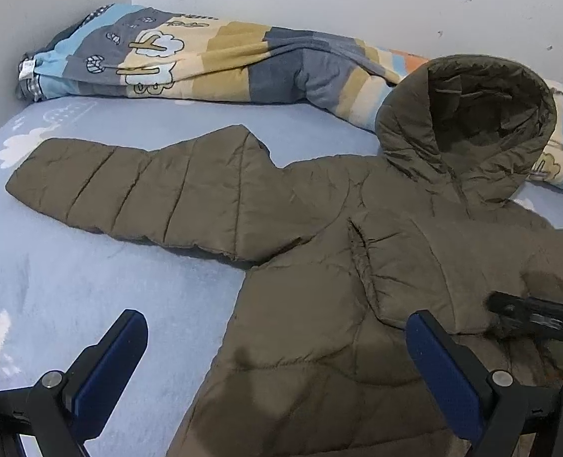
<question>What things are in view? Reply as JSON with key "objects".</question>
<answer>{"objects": ["olive-brown hooded coat", "light blue bedsheet", "patterned folded bedding", "black and blue gripper fingers"]}</answer>
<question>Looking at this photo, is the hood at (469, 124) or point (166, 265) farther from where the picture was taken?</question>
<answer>the hood at (469, 124)</answer>
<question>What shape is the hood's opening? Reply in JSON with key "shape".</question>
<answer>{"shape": "rounded"}</answer>
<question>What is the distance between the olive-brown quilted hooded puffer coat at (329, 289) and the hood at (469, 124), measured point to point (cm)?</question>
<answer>40.3 centimeters</answer>
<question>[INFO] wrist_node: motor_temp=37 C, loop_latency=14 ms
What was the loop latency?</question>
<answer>14 ms</answer>
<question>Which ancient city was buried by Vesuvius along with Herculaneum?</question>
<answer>Pompeii</answer>
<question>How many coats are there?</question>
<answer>Just one coat</answer>
